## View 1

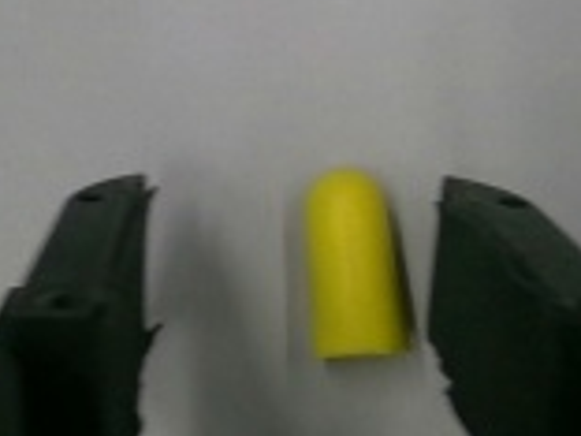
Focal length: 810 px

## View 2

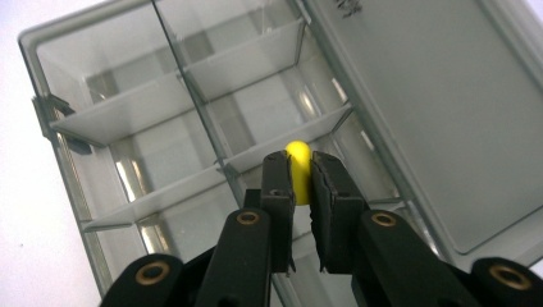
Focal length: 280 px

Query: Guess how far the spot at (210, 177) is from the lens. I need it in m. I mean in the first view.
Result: 0.116
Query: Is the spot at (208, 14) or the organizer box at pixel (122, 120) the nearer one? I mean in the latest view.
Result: organizer box at pixel (122, 120)
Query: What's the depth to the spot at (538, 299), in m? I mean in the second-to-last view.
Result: 0.070
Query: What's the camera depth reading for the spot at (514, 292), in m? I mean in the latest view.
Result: 0.047
